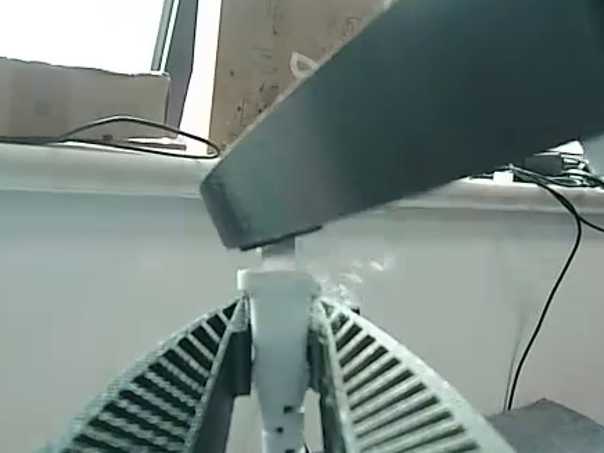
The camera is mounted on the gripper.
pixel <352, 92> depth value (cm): 9
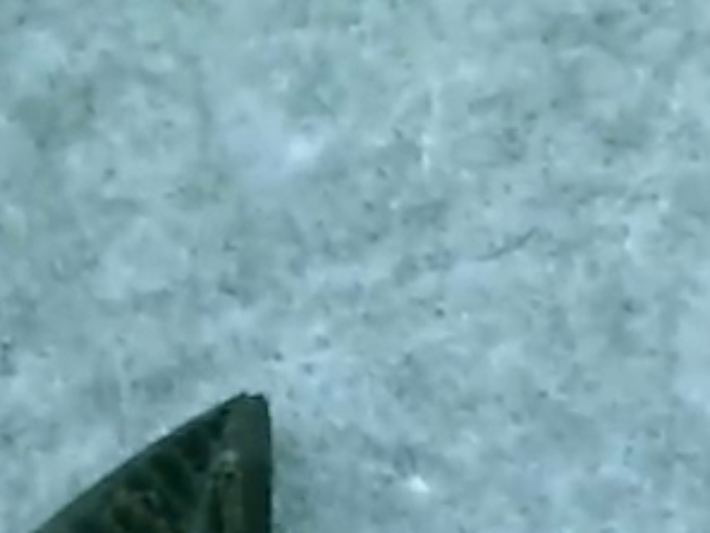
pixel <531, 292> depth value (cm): 12
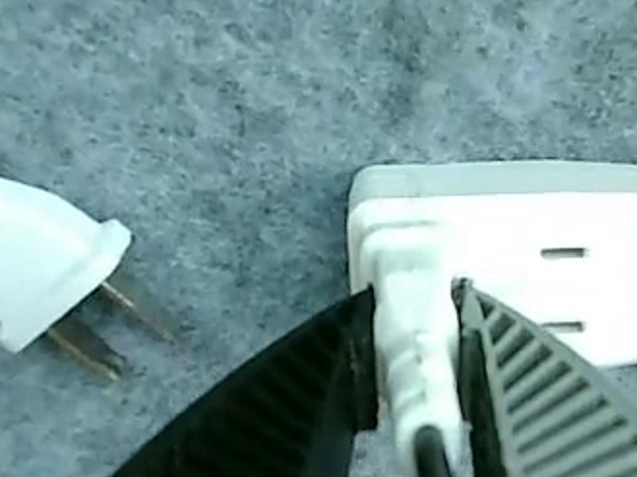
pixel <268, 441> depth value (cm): 10
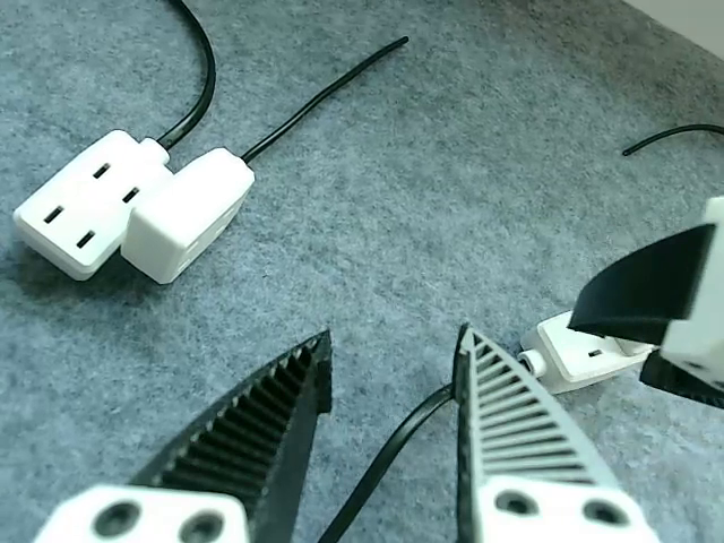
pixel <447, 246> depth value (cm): 23
